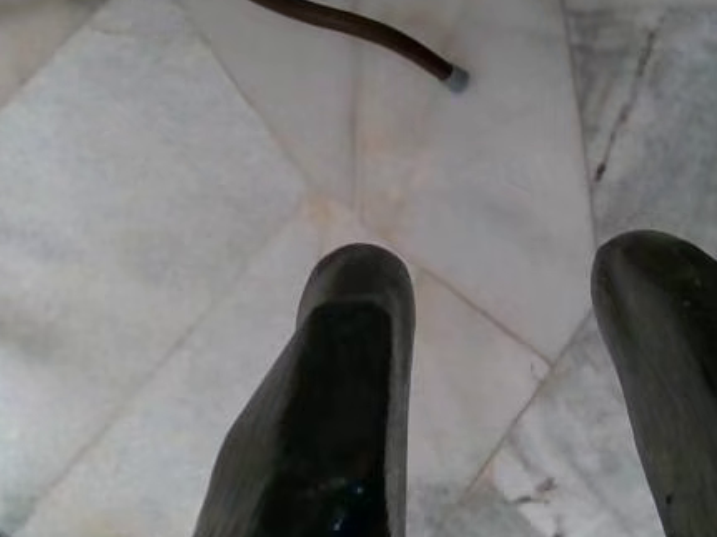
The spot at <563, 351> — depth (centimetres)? 67.8
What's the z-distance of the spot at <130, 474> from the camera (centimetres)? 66.8
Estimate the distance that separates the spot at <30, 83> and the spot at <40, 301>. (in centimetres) 24.0
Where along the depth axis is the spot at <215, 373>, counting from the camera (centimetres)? 68.5
